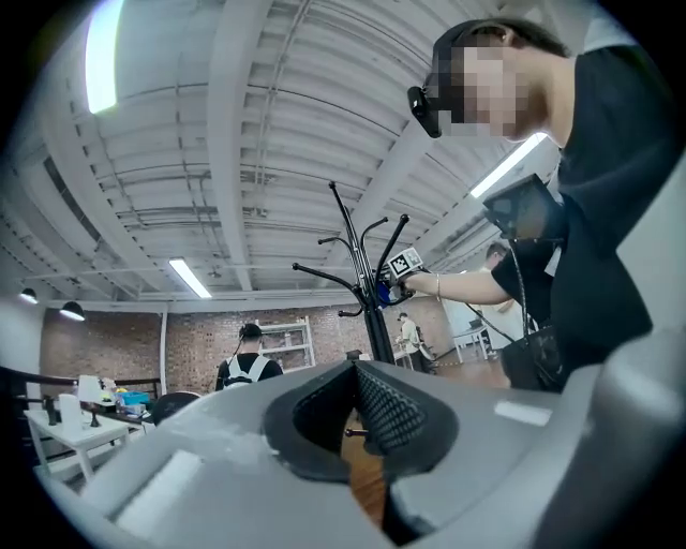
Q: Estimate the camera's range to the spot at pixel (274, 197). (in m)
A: About 1.68 metres.
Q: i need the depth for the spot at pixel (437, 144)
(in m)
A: About 1.36 metres.
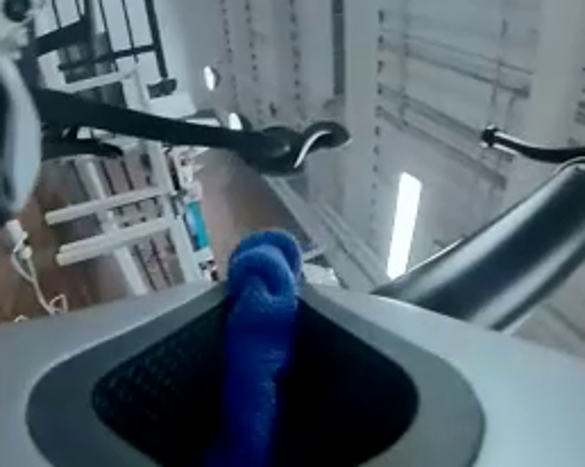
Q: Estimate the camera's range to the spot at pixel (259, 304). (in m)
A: About 0.11 metres.
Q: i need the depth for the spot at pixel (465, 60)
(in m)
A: About 2.17 metres.
